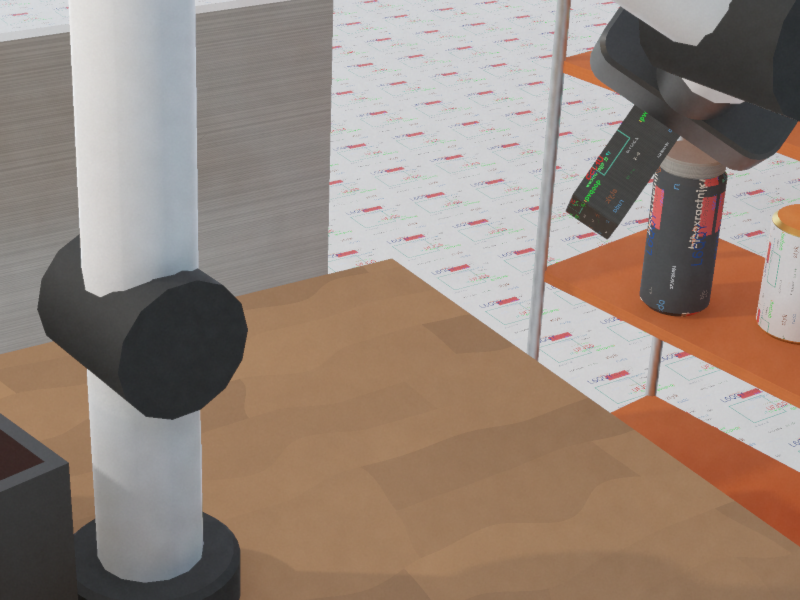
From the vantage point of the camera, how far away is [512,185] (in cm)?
339.8

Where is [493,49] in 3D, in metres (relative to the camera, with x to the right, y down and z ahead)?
(0.249, -0.668, 4.221)

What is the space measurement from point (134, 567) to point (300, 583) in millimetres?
114

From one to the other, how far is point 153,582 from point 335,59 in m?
3.28

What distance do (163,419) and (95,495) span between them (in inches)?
3.10

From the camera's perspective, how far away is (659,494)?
42.34 inches

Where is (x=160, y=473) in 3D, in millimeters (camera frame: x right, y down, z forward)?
(-133, 96, 880)

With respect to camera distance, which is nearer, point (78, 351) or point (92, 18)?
point (92, 18)

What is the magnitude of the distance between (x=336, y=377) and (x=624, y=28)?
377mm

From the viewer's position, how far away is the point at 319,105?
1436mm

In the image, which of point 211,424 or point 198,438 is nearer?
point 198,438

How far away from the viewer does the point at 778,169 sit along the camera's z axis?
354.1 centimetres

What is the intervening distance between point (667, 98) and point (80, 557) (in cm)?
44.0

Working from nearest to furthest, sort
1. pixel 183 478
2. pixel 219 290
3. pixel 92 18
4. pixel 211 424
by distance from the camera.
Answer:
pixel 92 18 → pixel 219 290 → pixel 183 478 → pixel 211 424

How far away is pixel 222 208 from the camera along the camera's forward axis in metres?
1.42

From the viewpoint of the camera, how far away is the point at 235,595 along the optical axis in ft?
3.08

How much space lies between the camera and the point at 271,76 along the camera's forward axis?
1396 mm

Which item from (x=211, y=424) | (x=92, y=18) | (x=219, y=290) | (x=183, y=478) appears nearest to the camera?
(x=92, y=18)

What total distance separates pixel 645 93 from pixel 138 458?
375mm

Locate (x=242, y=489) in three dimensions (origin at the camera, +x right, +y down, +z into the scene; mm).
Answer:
(-105, 127, 1061)

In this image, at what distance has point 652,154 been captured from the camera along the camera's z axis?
1.06m

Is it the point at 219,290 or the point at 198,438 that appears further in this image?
the point at 198,438

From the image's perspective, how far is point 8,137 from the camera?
1281 millimetres
